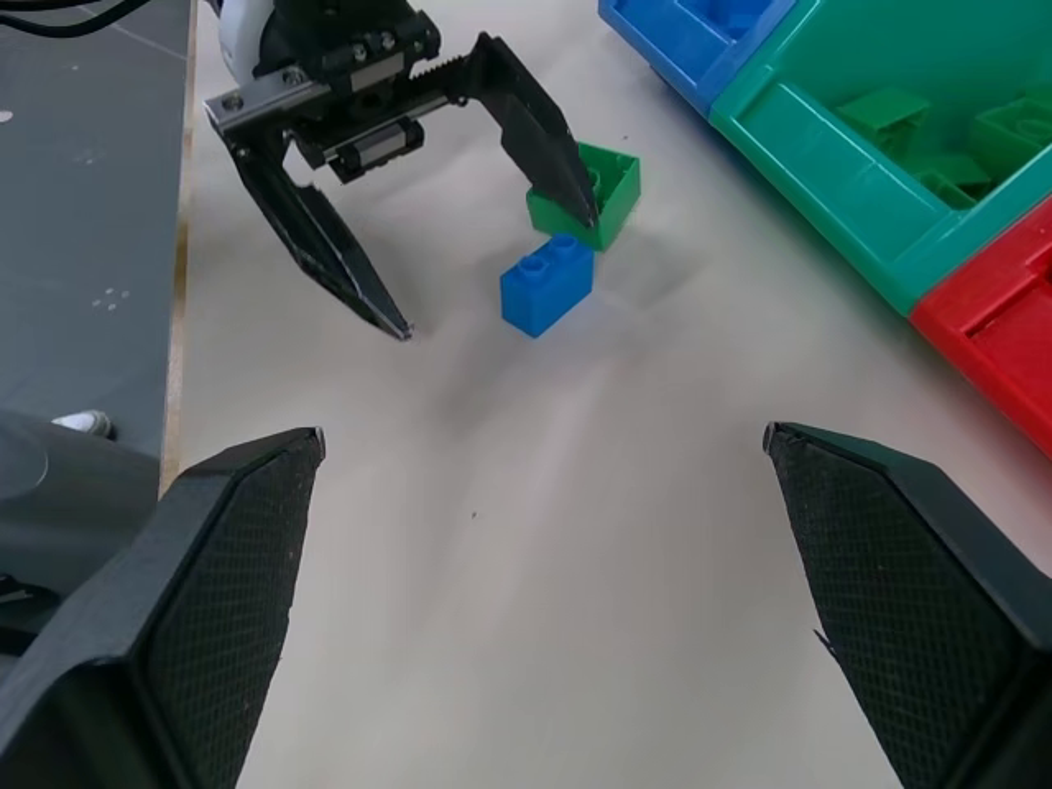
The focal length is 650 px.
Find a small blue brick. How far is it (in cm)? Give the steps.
Position in the image: (549, 280)
Edge pixels: (504, 319), (587, 249)
Apparent span = sqrt((587 - 504)**2 + (319 - 249)**2) = 109 px
True span ~ 3.7 cm
Distance = focal length * true span / apparent span = 650 * 3.7 / 109 = 22.1 cm
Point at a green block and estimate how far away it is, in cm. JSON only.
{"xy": [612, 171], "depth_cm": 25.5}
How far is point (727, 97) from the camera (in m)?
0.261
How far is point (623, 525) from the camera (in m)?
0.180
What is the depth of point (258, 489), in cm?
7.7
